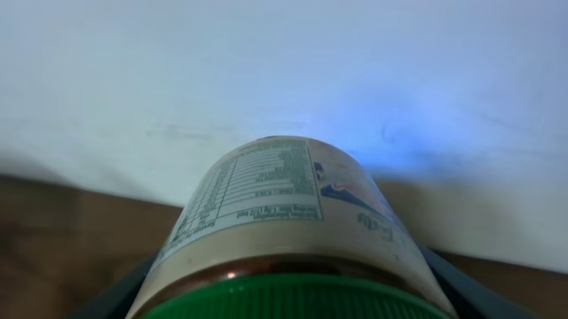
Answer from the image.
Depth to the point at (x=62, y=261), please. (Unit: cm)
Maybe 38.2 centimetres.
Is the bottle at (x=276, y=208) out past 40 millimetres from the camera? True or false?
True
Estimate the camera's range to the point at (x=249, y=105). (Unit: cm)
Its depth is about 24.0 centimetres.
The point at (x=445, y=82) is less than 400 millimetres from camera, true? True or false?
True
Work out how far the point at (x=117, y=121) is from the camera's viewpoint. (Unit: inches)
12.3 inches from the camera.
